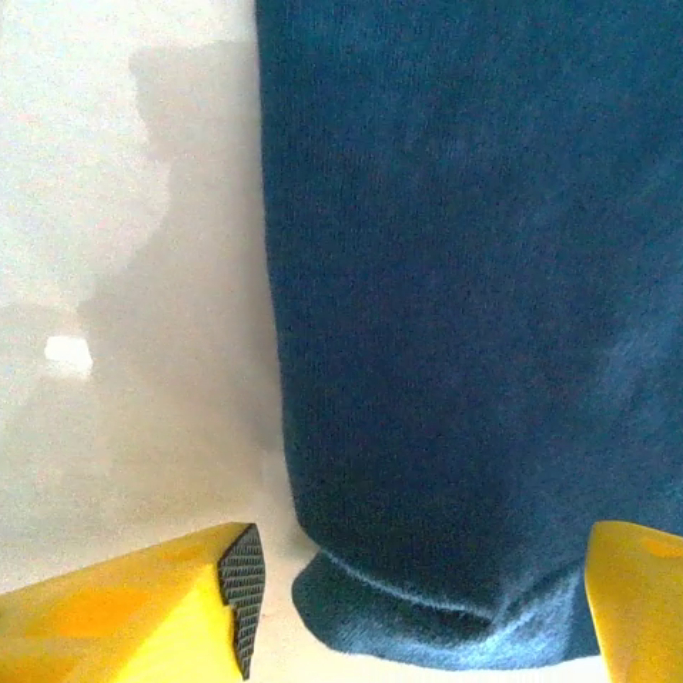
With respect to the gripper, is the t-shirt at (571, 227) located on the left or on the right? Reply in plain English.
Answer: To bring the tool in line with the t-shirt at (571, 227), nudge it right.
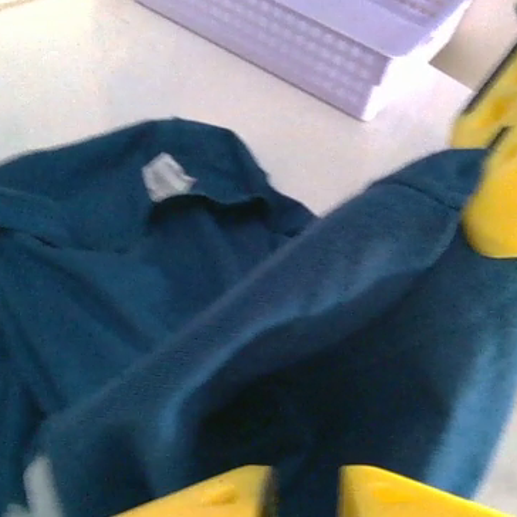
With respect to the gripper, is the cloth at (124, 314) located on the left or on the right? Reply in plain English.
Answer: To bring the tool in line with the cloth at (124, 314), nudge it left.
